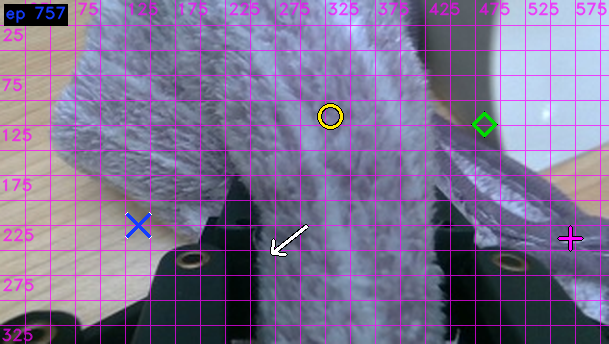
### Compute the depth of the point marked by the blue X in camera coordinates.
Roughly 120 millimeters.

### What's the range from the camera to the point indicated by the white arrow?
Roughly 73 millimeters.

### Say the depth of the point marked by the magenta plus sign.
Roughly 93 millimeters.

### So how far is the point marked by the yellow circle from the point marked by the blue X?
Roughly 76 millimeters.

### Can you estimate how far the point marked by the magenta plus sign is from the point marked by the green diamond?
Roughly 51 millimeters.

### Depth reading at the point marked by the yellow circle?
Roughly 75 millimeters.

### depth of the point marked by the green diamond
Roughly 134 millimeters.

